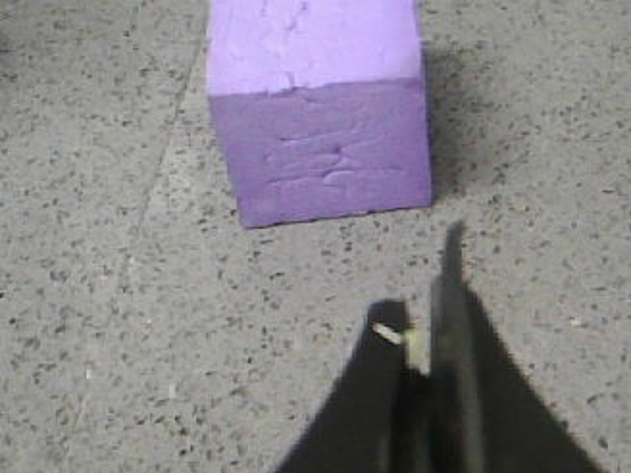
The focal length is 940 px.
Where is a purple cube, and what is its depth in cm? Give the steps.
Location: (314, 64)
Edge pixels: (208, 92), (423, 75)
Span in pixels = √((423 − 208)² + (92 − 75)²) = 216 px
True span ≈ 5.6 cm
Distance from the camera = focal length × true span ÷ span in pixels = 940 × 5.6 ÷ 216 = 24.4 cm
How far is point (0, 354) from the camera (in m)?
0.266
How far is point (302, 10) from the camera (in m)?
0.268
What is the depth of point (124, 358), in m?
0.263
